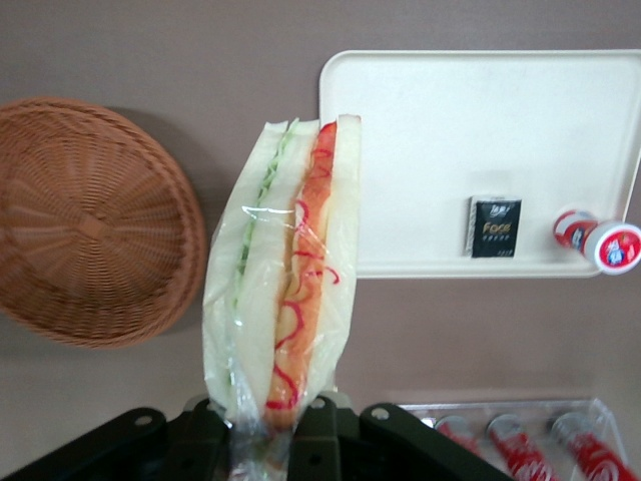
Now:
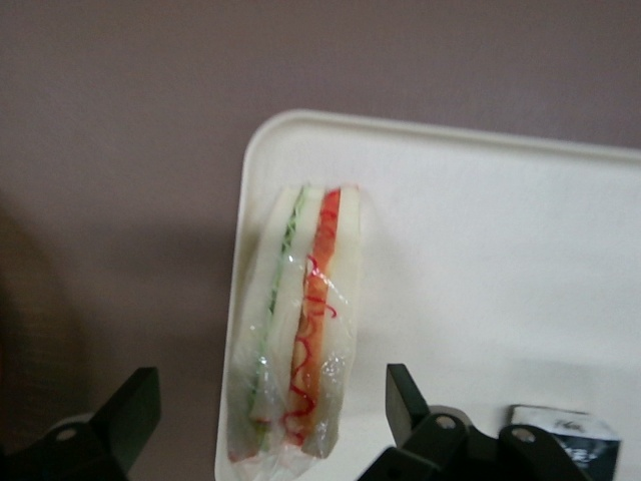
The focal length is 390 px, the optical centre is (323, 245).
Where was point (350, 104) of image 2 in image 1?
[371, 42]
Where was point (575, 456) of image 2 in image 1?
[500, 209]
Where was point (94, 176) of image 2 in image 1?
[231, 104]
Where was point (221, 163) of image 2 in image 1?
[303, 86]
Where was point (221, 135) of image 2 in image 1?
[302, 70]
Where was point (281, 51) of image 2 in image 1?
[330, 15]
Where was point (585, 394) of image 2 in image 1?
[506, 184]
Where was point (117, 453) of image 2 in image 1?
on the gripper
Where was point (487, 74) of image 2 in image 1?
[444, 15]
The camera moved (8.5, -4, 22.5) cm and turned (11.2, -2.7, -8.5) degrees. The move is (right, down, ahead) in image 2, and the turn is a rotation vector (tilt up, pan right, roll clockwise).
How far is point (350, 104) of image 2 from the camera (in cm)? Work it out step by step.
Match in image 1: (371, 42)
Lens distortion: small
Corrected for the turn = (371, 42) rotated by (-11.2, 2.7, 8.5) degrees = (408, 139)
Parallax in x = 408 - 350 = 58 px
Pixels from centre = 408 - 323 = 85 px
Depth = (focal length * move right - pixels from centre * move ahead) / parallax = (390 * 8.5 - 85 * 22.5) / 58 = (3315 - 1912.5) / 58 = 1402.5 / 58 = 24.2 cm
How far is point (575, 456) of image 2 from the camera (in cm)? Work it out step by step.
Match in image 1: (500, 209)
Lens distortion: small
Corrected for the turn = (500, 209) rotated by (-11.2, 2.7, 8.5) degrees = (522, 314)
Parallax in y = 314 - 456 = -142 px
Pixels from centre = 314 - 245 = 69 px
Depth = (focal length * move down - pixels from centre * move ahead) / parallax = (390 * (-4) - 69 * 22.5) / (-142) = (-1560 - 1552.5) / (-142) = -3112.5 / (-142) = 21.9 cm
